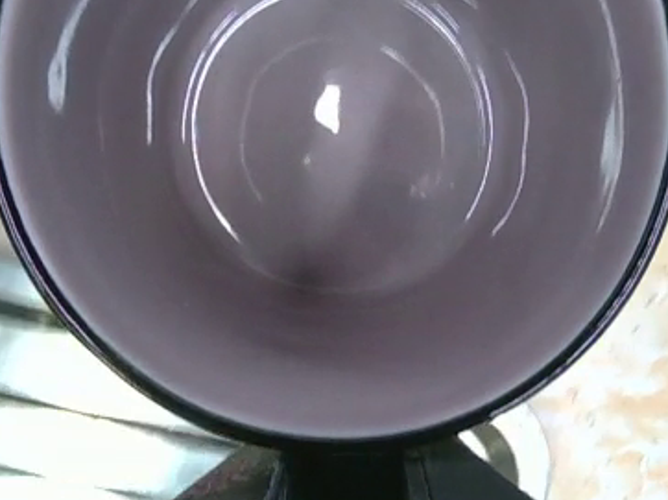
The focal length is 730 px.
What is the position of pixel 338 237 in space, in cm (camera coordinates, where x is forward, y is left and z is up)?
(12.8, -0.1, 0.2)

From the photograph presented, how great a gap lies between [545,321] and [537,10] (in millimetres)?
47

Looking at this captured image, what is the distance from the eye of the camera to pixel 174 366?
97mm

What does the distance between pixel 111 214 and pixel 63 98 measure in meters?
0.017

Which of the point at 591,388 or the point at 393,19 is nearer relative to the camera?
the point at 393,19

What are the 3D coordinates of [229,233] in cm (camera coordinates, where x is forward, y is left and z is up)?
(12.9, 1.8, 0.3)

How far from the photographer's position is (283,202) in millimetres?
129

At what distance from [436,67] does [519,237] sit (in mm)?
33

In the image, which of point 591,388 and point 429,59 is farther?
point 591,388

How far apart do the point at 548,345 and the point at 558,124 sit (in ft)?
0.122

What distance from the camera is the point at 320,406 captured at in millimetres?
98

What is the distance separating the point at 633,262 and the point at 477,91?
45mm

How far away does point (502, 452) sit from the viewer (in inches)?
9.95

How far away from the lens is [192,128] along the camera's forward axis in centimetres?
12.6

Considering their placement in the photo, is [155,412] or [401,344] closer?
[401,344]

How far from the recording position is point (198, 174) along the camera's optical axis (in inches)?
5.01

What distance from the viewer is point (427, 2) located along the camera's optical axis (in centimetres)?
12.1

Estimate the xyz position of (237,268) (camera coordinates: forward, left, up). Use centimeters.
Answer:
(12.7, 1.7, -0.3)

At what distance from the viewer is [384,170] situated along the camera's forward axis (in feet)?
0.419

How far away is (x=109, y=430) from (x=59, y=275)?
0.159 meters

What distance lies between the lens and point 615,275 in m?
0.093

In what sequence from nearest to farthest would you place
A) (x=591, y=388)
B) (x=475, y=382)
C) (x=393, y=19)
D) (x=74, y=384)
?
1. (x=475, y=382)
2. (x=393, y=19)
3. (x=74, y=384)
4. (x=591, y=388)

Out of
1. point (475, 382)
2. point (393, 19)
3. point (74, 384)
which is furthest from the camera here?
point (74, 384)
